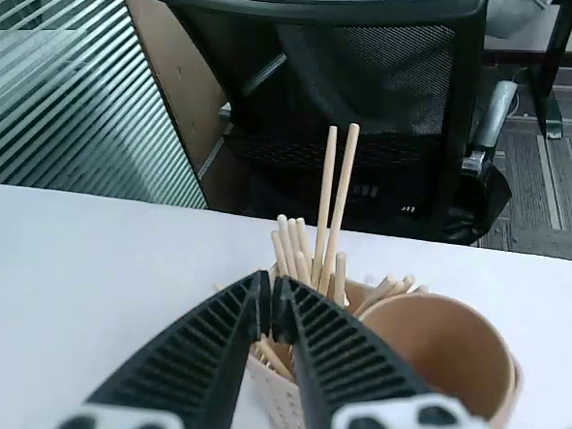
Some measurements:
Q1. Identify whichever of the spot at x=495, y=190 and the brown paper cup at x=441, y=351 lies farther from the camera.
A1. The spot at x=495, y=190 is farther.

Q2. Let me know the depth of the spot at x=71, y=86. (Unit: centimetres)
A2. 90.3 cm or so.

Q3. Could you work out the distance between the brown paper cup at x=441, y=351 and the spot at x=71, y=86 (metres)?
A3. Around 0.912 m, point to point.

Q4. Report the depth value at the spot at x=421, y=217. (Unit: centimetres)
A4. 82.9 cm.

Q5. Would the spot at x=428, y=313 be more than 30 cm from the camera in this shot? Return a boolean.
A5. false

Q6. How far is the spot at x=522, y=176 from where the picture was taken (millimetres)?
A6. Close to 1460 mm.

